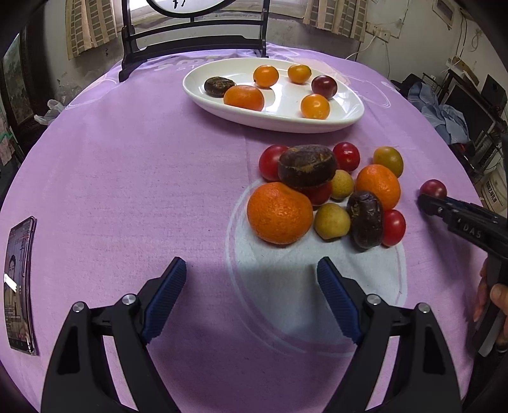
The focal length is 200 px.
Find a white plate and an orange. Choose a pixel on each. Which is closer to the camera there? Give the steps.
White plate: at (286, 118), depth ≈ 15.8 cm
Orange: at (279, 213), depth ≈ 11.5 cm
Compare the depths: 11.5 < 15.8
Closer to the camera: orange
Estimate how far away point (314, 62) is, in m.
0.372
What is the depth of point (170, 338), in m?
0.096
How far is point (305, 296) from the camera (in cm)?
11.8
